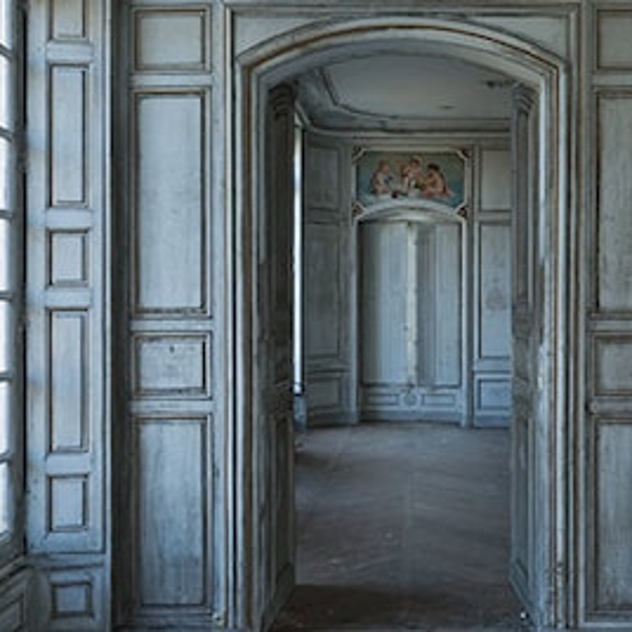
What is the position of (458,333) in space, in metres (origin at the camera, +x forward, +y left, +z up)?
(10.92, -1.71, -0.21)

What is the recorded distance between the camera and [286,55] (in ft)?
12.9

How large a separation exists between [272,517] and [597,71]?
241 centimetres

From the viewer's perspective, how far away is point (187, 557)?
396 centimetres

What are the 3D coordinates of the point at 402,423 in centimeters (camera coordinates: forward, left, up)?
(1082, -102, -126)

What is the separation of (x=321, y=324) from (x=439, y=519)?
4849 mm

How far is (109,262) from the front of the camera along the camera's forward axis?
152 inches

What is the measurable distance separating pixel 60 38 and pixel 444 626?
2.97 m

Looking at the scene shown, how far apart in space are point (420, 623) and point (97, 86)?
269 cm

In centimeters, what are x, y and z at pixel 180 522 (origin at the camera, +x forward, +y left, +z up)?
(397, 56, -86)

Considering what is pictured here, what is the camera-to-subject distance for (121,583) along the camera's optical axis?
3.96m

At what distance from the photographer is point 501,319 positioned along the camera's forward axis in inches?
418

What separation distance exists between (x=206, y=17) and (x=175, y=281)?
3.64 ft

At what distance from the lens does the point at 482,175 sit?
1067 cm

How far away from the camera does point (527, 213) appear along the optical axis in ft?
14.0

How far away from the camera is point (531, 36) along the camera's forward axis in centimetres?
382

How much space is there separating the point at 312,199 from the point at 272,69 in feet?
21.4

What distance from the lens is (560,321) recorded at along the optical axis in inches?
150
